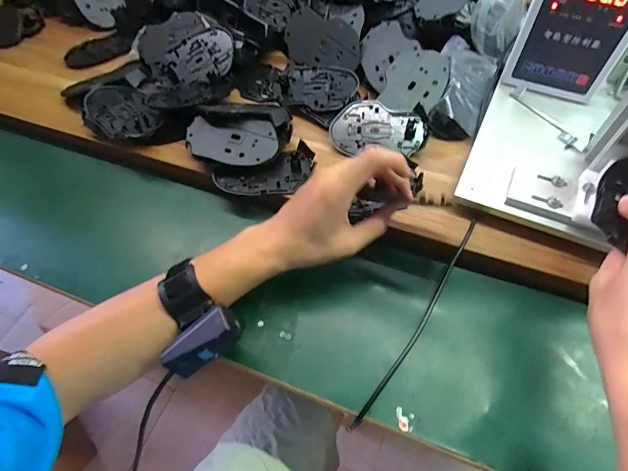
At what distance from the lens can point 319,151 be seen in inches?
17.31

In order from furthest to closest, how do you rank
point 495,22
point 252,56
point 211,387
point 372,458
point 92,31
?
point 211,387, point 372,458, point 92,31, point 252,56, point 495,22

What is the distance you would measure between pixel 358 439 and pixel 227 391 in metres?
0.393

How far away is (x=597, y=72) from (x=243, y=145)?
416mm

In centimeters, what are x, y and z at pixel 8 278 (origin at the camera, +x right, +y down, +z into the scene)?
(-96.3, 13.7, 118.7)

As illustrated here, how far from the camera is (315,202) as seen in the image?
0.986 ft

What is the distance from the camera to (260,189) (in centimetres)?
41.3

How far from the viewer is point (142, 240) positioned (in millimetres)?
528

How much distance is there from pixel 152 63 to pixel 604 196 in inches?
22.35

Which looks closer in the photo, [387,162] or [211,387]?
[387,162]

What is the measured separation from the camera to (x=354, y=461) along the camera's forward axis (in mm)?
915

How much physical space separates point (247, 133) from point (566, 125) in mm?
378

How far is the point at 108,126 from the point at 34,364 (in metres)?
0.284

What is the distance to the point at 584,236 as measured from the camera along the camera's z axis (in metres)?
0.329

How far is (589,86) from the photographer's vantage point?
0.415 meters

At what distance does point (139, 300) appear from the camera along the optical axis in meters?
0.322

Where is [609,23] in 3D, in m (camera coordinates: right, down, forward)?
(0.309, -0.221, 0.366)

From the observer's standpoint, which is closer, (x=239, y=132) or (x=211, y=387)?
(x=239, y=132)

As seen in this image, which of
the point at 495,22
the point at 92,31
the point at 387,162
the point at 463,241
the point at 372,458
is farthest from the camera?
the point at 372,458

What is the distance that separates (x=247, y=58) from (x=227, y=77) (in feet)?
0.147

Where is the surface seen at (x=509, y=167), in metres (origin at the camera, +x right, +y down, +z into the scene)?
(0.211, -0.073, 0.379)

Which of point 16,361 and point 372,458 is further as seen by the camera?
point 372,458

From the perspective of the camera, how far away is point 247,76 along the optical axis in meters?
0.523
